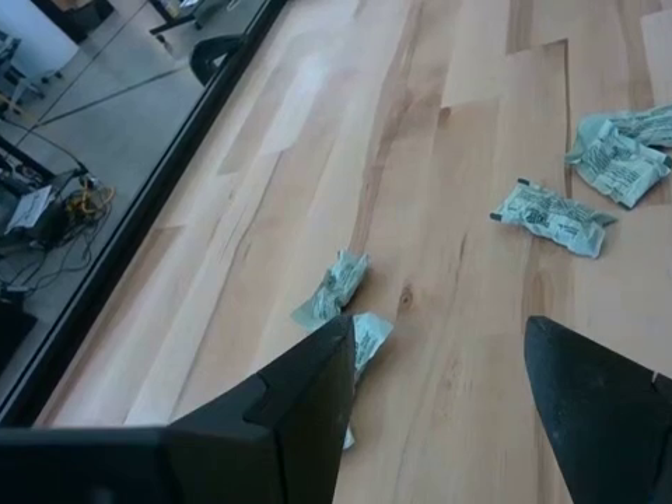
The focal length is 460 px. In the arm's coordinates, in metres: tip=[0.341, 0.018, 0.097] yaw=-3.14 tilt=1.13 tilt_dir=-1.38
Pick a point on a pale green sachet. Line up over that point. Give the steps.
Pale green sachet: at (556, 217)
Going straight down, the gripper lands at: (518, 459)
Gap right in the picture ≈ 0.039 m
Gap up in the picture ≈ 0.100 m
Picture right, in the arm's axes = (cos(yaw), sin(yaw)) = (cos(-3.14), sin(-3.14)) = (-1.000, -0.002)
Picture up, in the arm's axes = (-sin(yaw), cos(yaw)) = (0.002, -1.000)
Move = gap right × picture right + gap up × picture up = 0.039 × (-1.000, -0.002) + 0.100 × (0.002, -1.000) = (-0.039, -0.100) m
Target = tip + move = (0.341, 0.018) + (-0.039, -0.100) = (0.302, -0.082) m
Length of the move = √((-0.039)² + (-0.100)²) = 0.107 m
Already lined up (within 0.02 m)? 0.107 ≥ 0.02, so no
